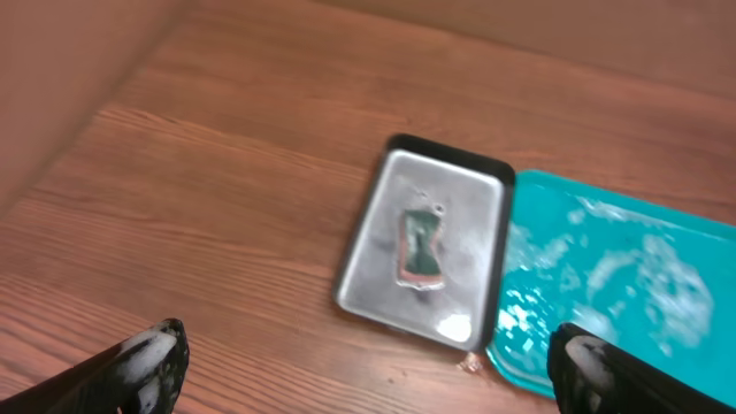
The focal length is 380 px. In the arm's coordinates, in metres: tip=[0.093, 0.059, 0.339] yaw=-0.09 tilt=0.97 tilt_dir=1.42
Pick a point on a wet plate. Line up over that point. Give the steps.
Wet plate: pixel (418, 281)
Spot straight below the gripper: (337, 399)
Offset right in the image ≈ 0.092 m
Offset up in the image ≈ 0.131 m
Image right, in the arm's axes = (cos(yaw), sin(yaw)) = (cos(-0.09), sin(-0.09)) = (0.996, -0.090)
Image up, in the arm's axes = (-sin(yaw), cos(yaw)) = (0.090, 0.996)
Move = offset right × image right + offset up × image up = 0.092 × (0.996, -0.090) + 0.131 × (0.090, 0.996) = (0.103, 0.122) m
Target = tip + move = (0.093, 0.059) + (0.103, 0.122) = (0.196, 0.181) m
Distance to move = √(0.103² + 0.122²) = 0.160 m
Lined up to begin with (within 0.02 m)? 0.160 ≥ 0.02, so no
